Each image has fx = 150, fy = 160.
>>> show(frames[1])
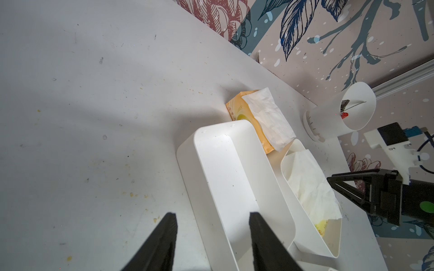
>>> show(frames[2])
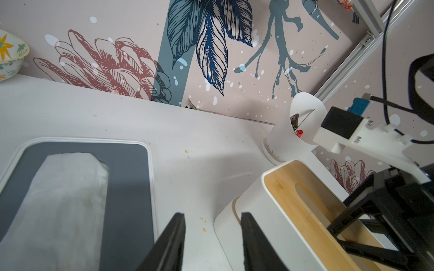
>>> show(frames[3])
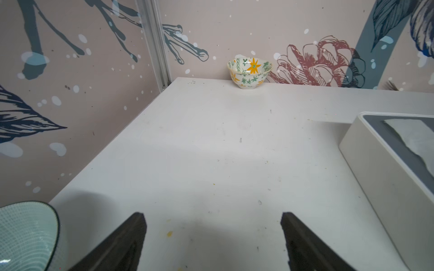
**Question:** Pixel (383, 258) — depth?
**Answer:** 0.147 m

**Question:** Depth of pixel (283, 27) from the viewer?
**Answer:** 0.403 m

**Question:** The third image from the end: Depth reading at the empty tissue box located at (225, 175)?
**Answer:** 0.262 m

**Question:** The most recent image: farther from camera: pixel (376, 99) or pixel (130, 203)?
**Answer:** Pixel (376, 99)

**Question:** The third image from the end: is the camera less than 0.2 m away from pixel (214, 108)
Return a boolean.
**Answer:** False

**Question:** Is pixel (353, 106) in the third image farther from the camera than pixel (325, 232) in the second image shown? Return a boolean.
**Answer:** True

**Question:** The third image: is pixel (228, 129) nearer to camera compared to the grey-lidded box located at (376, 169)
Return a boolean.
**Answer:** False

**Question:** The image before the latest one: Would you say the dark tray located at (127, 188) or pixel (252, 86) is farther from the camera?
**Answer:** Pixel (252, 86)

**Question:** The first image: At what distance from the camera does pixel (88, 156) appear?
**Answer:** 0.169 m

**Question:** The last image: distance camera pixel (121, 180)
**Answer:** 0.223 m

